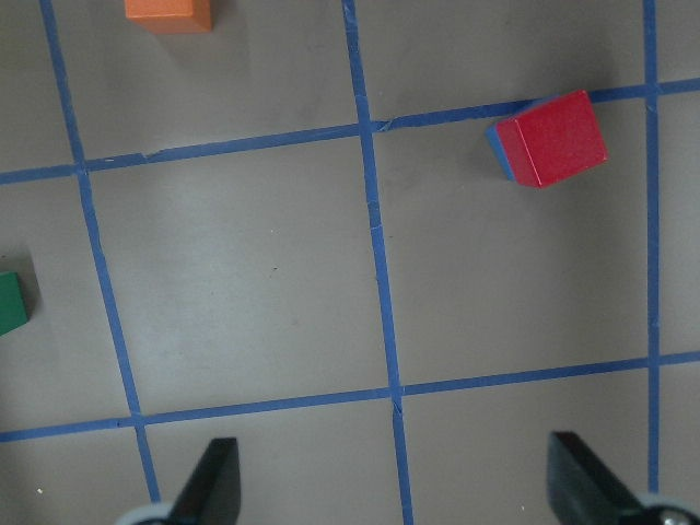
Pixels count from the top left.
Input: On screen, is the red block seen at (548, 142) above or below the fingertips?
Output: The red block seen at (548, 142) appears above the fingertips in the 2D image.
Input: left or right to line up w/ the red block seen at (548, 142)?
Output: Going by the photo, right.
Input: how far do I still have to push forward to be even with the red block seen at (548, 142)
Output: Around 19.0 cm forward.
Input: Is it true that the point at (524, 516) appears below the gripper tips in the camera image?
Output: Yes.
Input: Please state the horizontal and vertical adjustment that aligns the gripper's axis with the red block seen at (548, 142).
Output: The gripper should go 11.7 cm right and 11.7 cm up.
